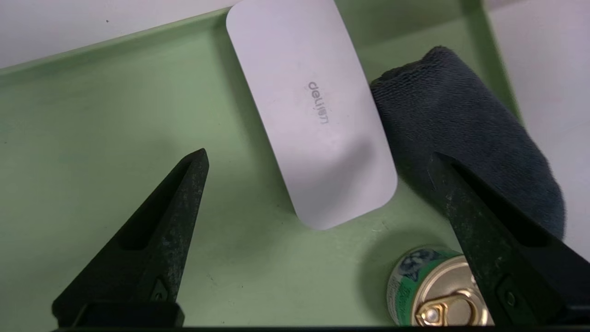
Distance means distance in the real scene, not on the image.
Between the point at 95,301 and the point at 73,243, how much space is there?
133mm

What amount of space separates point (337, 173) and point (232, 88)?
82mm

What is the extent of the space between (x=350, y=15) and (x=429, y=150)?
0.104 meters

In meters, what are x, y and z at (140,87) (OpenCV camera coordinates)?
(-0.090, -0.047, 0.172)

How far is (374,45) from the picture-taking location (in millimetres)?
195

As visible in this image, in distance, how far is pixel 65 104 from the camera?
6.51 inches

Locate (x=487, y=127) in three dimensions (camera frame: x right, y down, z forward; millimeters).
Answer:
(95, -20, 145)

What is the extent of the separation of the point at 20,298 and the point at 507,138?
0.880 ft

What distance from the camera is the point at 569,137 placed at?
0.718 ft

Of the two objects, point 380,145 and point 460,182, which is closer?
point 460,182

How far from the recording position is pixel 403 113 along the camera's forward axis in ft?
0.494

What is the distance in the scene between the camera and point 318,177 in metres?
0.157

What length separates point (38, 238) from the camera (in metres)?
0.162

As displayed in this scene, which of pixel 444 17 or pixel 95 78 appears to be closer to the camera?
pixel 95 78

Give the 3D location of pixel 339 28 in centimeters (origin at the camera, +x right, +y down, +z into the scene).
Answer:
(2.4, -7.5, 15.8)

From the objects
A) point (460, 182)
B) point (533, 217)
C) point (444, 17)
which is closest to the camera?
point (460, 182)

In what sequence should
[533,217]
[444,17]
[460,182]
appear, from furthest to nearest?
[444,17]
[533,217]
[460,182]

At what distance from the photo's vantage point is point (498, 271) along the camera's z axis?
8.0 cm

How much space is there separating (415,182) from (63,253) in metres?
0.210

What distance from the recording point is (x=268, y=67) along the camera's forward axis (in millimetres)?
152

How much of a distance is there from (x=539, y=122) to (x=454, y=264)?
0.138m

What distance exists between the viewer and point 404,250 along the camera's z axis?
0.193 metres

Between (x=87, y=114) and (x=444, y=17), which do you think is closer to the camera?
(x=87, y=114)
